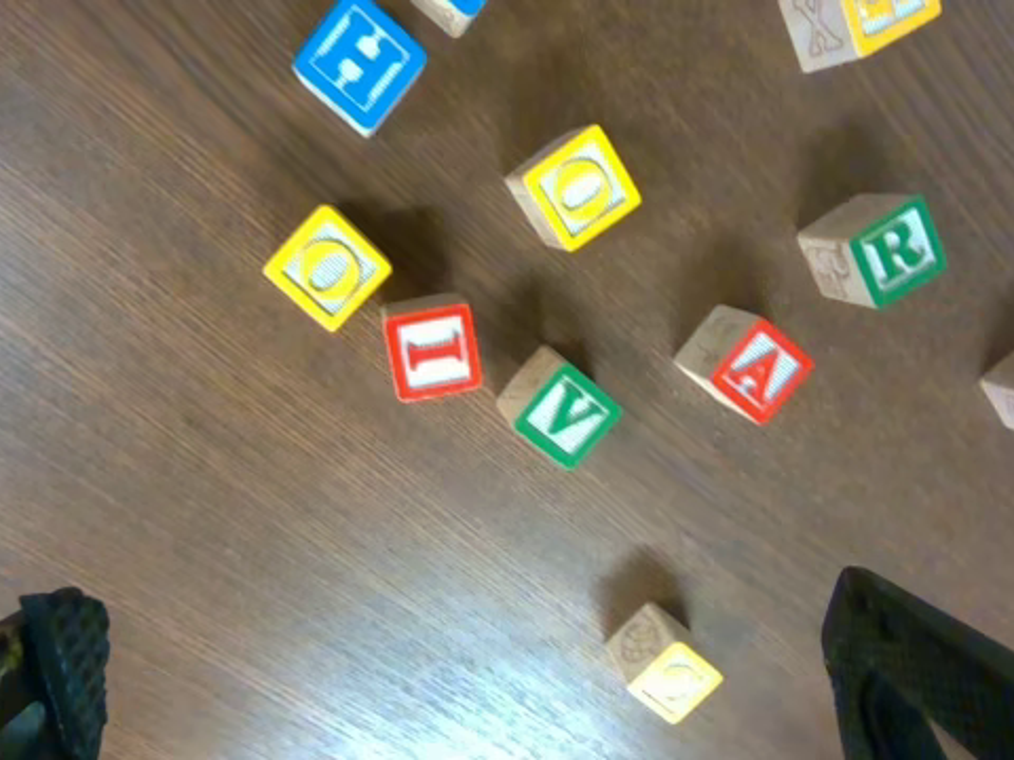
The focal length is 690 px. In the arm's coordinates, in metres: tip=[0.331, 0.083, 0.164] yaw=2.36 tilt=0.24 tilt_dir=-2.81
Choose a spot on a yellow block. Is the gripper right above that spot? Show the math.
Yellow block: pixel (328, 267)
Spot straight below the gripper: (396, 379)
Gap right in the picture ≈ -0.021 m
Gap up in the picture ≈ 0.038 m
Picture right, in the arm's axes = (cos(yaw), sin(yaw)) = (cos(2.36), sin(2.36)) = (-0.710, 0.704)
Picture up, in the arm's axes = (-sin(yaw), cos(yaw)) = (-0.704, -0.710)
Move = gap right × picture right + gap up × picture up = -0.021 × (-0.710, 0.704) + 0.038 × (-0.704, -0.710) = (-0.012, -0.042) m
New position = tip + move = (0.331, 0.083) + (-0.012, -0.042) = (0.319, 0.041) m
Distance to move = √((-0.012)² + (-0.042)²) = 0.044 m
Lined up (within 0.02 m)? 0.044 ≥ 0.02, so no
